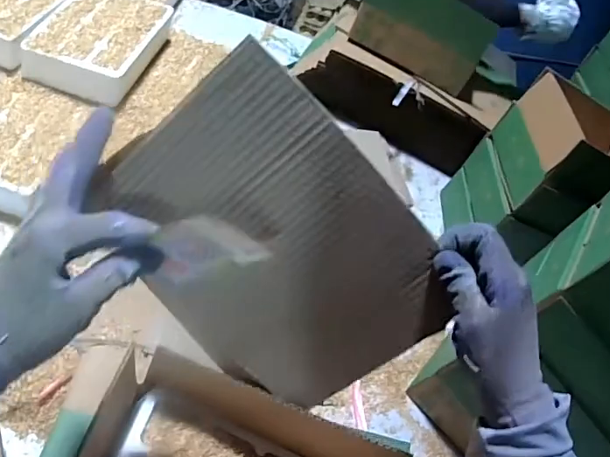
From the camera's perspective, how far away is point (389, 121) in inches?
39.99

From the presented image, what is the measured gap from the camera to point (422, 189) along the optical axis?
42.69 inches

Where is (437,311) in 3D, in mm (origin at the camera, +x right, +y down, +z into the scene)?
(97, 58, 381)

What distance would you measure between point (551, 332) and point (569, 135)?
0.342m

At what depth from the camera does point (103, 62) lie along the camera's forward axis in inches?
30.44

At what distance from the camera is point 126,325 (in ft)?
2.242

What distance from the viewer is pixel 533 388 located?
325 mm

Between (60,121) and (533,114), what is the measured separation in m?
0.771

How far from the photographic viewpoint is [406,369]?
81.4 cm

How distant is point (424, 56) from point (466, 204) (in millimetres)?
297

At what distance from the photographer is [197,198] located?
1.123 feet

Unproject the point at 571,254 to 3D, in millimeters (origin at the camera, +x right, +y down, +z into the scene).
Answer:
(315, 24, 577)

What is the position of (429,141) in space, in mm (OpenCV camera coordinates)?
(245, -170, 1022)

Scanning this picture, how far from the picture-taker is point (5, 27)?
0.751 meters

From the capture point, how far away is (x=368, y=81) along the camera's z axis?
98.6 cm
